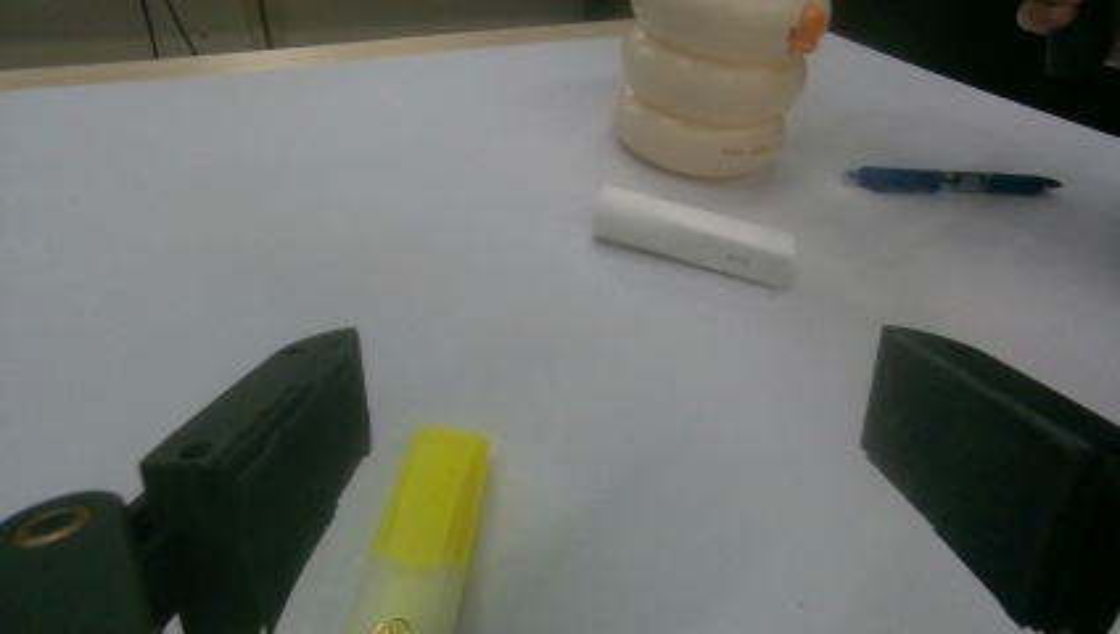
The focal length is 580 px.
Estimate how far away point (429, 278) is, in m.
0.237
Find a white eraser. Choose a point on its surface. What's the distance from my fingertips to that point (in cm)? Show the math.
Where the fingertips would meet: at (609, 355), depth ~ 11.4 cm
White eraser: at (743, 249), depth ~ 25.0 cm
Forward = object depth - fingertip depth = 25.0 - 11.4 = 13.6 cm
Right of the fingertips ~ 7.0 cm
Down from the fingertips ~ -3.7 cm
Total distance = sqrt(forward**2 + right**2 + down**2) = sqrt(13.6**2 + 7.0**2 + (-3.7)**2) = 15.7 cm
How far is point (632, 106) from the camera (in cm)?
32.2
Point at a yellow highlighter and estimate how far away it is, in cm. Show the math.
Pixel: (413, 577)
Opposite edges: (380, 525), (470, 545)
Size in pixels = sqrt((470 - 380)**2 + (545 - 525)**2) = 92 px
Actual size ~ 2.3 cm
Distance = focal length * actual size / size in pixels = 580 * 2.3 / 92 = 14.5 cm
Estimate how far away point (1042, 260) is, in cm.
30.4
